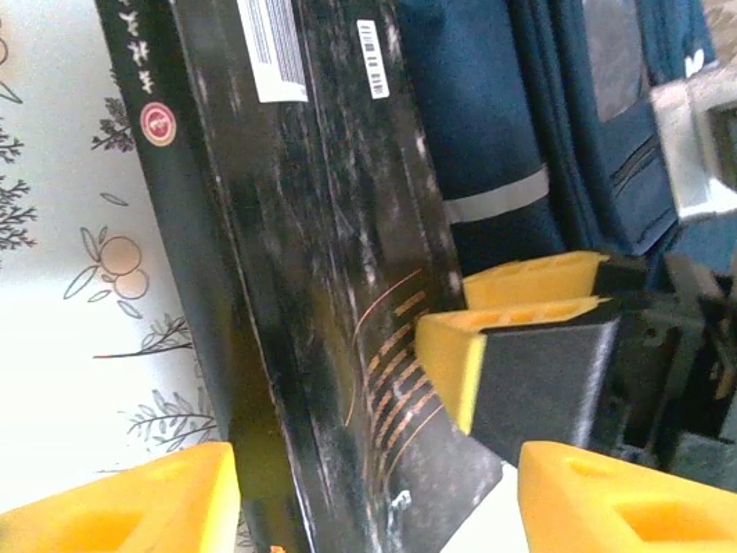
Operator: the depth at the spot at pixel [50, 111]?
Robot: 12.5 cm
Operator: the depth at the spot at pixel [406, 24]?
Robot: 20.3 cm
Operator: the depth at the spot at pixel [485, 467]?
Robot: 22.4 cm
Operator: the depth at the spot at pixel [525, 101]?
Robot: 22.1 cm
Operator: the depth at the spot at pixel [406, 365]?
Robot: 19.0 cm
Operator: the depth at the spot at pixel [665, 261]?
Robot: 19.0 cm
